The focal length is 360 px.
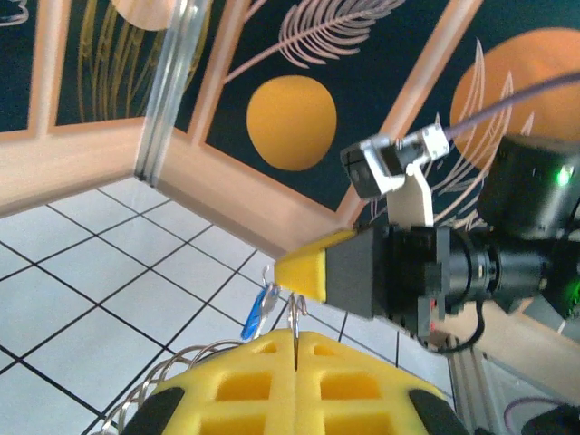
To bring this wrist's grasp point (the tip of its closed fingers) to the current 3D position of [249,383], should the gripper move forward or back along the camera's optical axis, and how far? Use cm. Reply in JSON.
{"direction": "back", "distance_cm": 2.2}

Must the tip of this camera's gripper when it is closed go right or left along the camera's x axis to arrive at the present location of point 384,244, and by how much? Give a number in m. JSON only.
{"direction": "right", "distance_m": 0.063}

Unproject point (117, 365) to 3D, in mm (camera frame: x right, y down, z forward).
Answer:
(-185, 158, 384)

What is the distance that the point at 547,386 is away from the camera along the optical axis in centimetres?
68.7

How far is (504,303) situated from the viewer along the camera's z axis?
0.269m

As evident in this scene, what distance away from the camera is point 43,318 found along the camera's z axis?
394 millimetres

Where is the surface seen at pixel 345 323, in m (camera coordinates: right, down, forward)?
(0.098, 0.177, 0.608)

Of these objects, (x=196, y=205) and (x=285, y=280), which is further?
(x=196, y=205)

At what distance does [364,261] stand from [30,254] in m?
0.447

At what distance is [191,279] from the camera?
54.5cm

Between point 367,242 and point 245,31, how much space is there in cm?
56.4

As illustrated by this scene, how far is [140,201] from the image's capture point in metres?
0.665

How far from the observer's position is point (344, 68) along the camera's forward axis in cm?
62.1

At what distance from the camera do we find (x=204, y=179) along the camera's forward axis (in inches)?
30.59

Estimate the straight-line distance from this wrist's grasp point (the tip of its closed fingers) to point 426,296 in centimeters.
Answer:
14.7

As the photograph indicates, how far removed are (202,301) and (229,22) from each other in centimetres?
49.8

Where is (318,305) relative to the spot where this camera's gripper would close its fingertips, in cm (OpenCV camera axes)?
(5.1, 11.5, 52.5)

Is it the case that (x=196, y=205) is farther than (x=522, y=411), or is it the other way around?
(x=196, y=205)

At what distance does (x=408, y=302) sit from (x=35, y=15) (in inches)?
20.70

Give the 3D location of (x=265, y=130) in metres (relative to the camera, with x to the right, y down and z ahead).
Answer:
(-0.043, -0.175, 0.700)

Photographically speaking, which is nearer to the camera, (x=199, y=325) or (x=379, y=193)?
(x=379, y=193)

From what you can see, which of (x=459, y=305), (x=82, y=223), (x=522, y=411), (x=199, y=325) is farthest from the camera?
(x=522, y=411)

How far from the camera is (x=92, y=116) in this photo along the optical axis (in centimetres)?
59.4

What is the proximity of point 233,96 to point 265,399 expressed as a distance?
2.262 ft

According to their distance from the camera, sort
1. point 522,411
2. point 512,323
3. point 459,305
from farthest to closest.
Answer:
point 512,323
point 522,411
point 459,305

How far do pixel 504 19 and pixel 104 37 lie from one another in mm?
602

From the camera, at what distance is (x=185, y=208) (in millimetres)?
709
